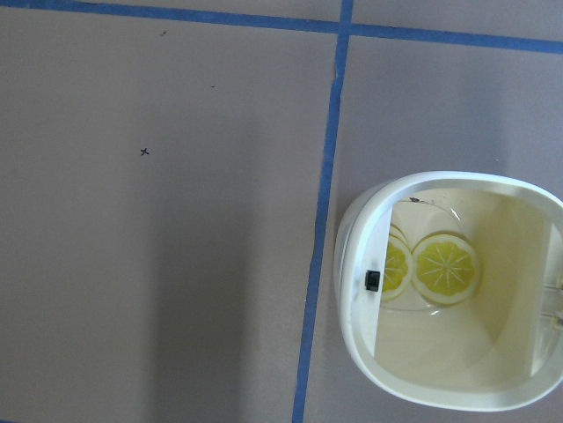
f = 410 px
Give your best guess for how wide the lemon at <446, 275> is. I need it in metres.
0.054

